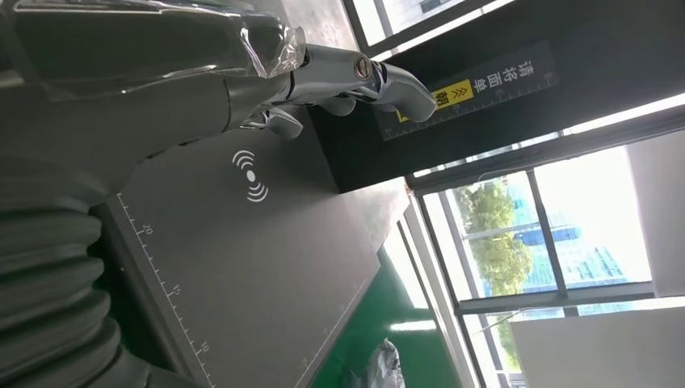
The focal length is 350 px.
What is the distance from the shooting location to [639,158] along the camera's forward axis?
2.13 metres

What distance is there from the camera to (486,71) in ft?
1.24

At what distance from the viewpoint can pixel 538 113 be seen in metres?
0.37

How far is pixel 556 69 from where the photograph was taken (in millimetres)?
352

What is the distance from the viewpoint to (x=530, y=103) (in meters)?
0.37

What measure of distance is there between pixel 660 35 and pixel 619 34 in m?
0.03

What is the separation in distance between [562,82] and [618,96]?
5.2 centimetres

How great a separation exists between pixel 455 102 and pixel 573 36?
12.5 cm

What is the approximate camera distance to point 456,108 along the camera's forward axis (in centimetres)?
40.2

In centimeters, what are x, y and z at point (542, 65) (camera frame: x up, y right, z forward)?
(13.0, 20.5, 35.5)

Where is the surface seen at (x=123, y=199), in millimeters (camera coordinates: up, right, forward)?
(-5, -147, 232)

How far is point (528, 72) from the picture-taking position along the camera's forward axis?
0.36 metres

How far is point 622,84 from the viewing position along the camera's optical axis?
1.098 ft

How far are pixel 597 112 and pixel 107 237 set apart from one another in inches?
17.41

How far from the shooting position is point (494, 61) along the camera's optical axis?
1.221ft

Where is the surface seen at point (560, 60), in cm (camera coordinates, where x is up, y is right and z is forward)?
(13.2, 21.9, 34.8)
